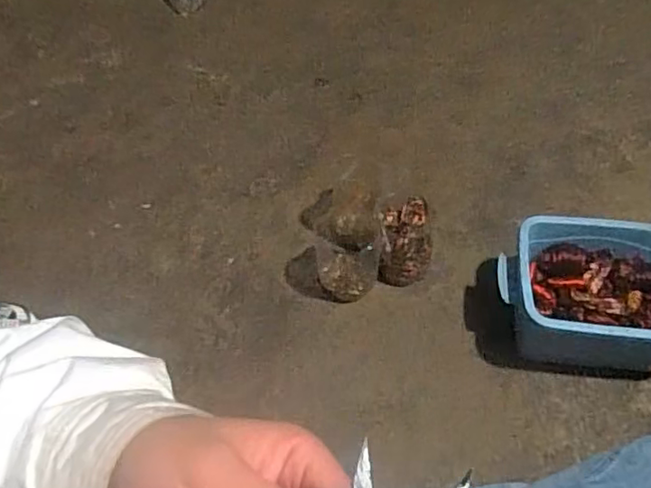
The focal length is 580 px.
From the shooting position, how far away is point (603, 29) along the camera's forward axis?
4.378 feet

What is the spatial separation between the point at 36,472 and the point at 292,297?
0.75 m

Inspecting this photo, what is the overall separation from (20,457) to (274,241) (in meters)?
0.83

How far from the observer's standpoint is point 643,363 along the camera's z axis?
84.8 centimetres

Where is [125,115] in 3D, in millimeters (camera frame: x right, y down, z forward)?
(-482, -311, 1426)

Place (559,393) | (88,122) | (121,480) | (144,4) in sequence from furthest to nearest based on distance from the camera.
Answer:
(144,4) → (88,122) → (559,393) → (121,480)

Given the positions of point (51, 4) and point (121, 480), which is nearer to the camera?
point (121, 480)

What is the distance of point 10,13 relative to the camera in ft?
5.50

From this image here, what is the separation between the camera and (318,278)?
1.01 metres

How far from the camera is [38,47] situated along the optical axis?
1.61m

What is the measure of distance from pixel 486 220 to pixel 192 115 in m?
0.74

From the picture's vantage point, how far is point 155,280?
1081 millimetres

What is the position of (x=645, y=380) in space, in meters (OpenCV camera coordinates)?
(0.479, 0.205, 0.837)

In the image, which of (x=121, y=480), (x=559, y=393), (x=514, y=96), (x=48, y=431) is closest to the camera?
(x=121, y=480)

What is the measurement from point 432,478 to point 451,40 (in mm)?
1059

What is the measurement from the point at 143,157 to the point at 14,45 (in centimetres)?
62.5

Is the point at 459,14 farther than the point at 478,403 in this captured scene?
Yes

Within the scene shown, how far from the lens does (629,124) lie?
113.4 centimetres

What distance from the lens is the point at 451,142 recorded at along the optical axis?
1.21 m

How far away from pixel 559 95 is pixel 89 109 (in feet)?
3.57

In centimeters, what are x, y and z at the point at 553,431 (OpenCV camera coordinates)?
(33.2, 27.3, 81.8)

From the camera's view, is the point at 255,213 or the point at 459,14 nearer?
the point at 255,213

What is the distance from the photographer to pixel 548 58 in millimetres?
1308
